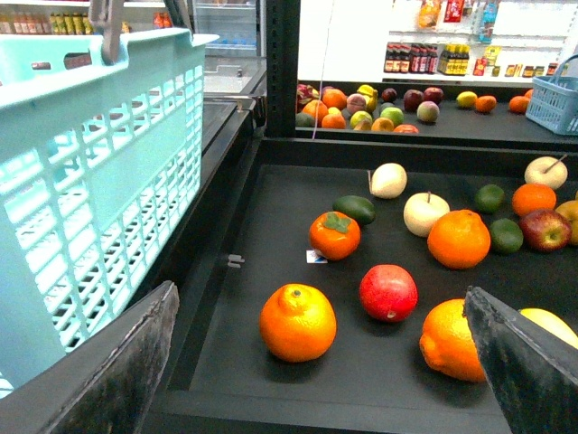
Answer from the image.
Query: So how far is the red fruit at (388,291) from the turquoise basket at (90,180)?
Result: 40.5 centimetres.
Query: would the red fruit at (388,291) be more than 6 centimetres across
Reply YES or NO.
Result: YES.
Query: how far away is the turquoise basket at (90,180) from the camera in this shot
Result: 23.8 centimetres.
